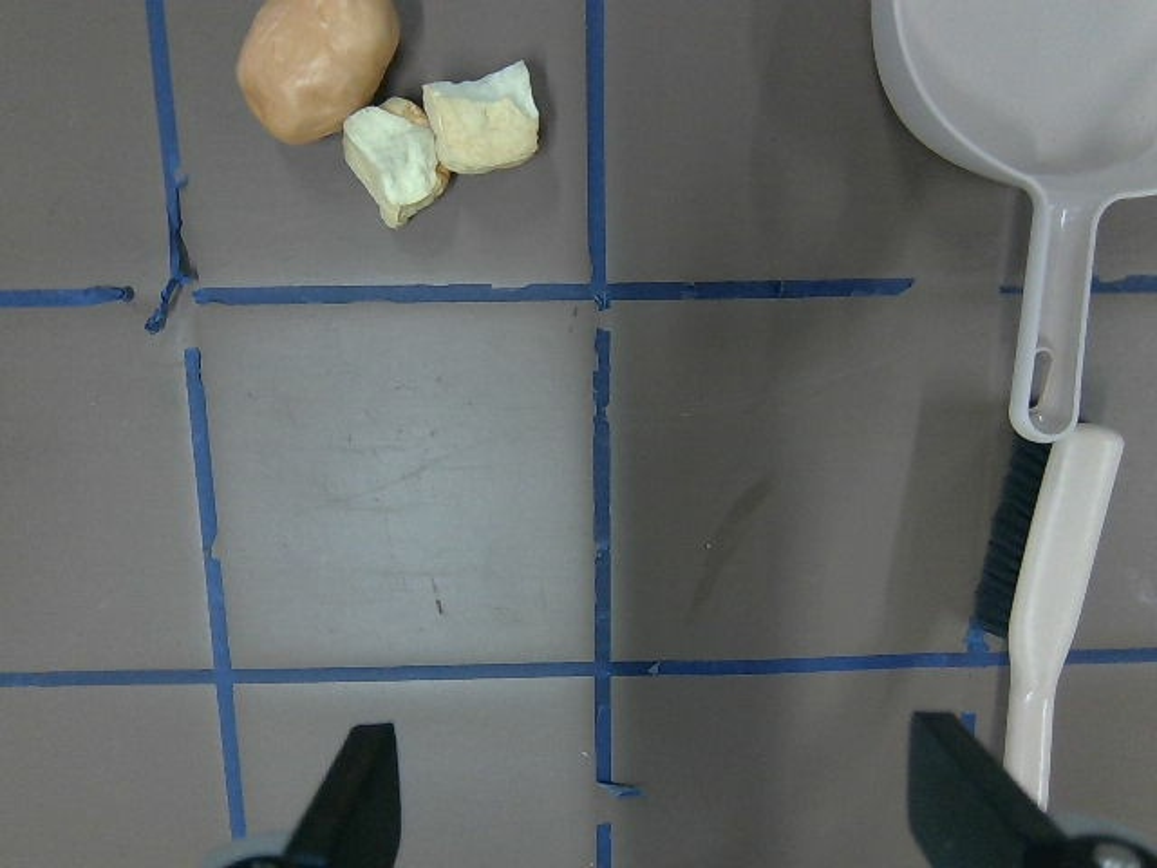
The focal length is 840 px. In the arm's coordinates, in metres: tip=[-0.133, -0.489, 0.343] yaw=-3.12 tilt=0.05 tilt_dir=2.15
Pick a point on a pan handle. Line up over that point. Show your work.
Pan handle: pixel (1058, 272)
Where the gripper would land: (592, 443)
Error right in the picture ≈ 0.236 m
Error up in the picture ≈ 0.095 m
Picture right, in the arm's axes = (cos(yaw), sin(yaw)) = (cos(-3.12), sin(-3.12)) = (-1.000, -0.022)
Picture up, in the arm's axes = (-sin(yaw), cos(yaw)) = (0.022, -1.000)
Move = error right × picture right + error up × picture up = 0.236 × (-1.000, -0.022) + 0.095 × (0.022, -1.000) = (-0.234, -0.100) m
Goal = tip + move = (-0.133, -0.489) + (-0.234, -0.100) = (-0.367, -0.589) m
Distance to move = √((-0.234)² + (-0.100)²) = 0.254 m
Lined up to begin with (within 0.02 m)? 0.254 ≥ 0.02, so no
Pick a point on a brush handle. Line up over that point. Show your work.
Brush handle: pixel (1071, 510)
Where the gripper would land: (592, 443)
Error right in the picture ≈ 0.263 m
Error up in the picture ≈ -0.035 m
Picture right, in the arm's axes = (cos(yaw), sin(yaw)) = (cos(-3.12), sin(-3.12)) = (-1.000, -0.022)
Picture up, in the arm's axes = (-sin(yaw), cos(yaw)) = (0.022, -1.000)
Move = error right × picture right + error up × picture up = 0.263 × (-1.000, -0.022) + (-0.035) × (0.022, -1.000) = (-0.264, 0.029) m
Goal = tip + move = (-0.133, -0.489) + (-0.264, 0.029) = (-0.397, -0.460) m
Distance to move = √((-0.264)² + 0.029²) = 0.266 m
Lined up to begin with (within 0.02 m)? 0.266 ≥ 0.02, so no
